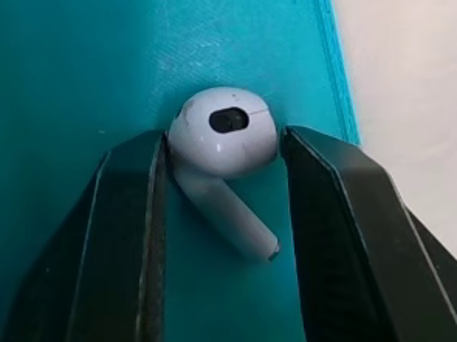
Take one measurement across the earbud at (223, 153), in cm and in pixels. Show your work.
Real size ≈ 2.4 cm
Edges: (223, 87), (223, 237)
Size in the image = 237 - 87 = 150 px
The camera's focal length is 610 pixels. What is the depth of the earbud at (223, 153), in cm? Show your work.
Distance from the camera = focal length × real size / size in the image = 610 × 2.4 / 150 = 9.8 cm
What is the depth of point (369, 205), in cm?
7.0
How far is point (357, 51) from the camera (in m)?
0.121
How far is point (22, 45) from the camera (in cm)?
10.4
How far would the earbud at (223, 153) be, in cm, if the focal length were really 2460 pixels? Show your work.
Distance from the camera = focal length × real size / size in the image = 2460 × 2.4 / 150 = 39.4 cm
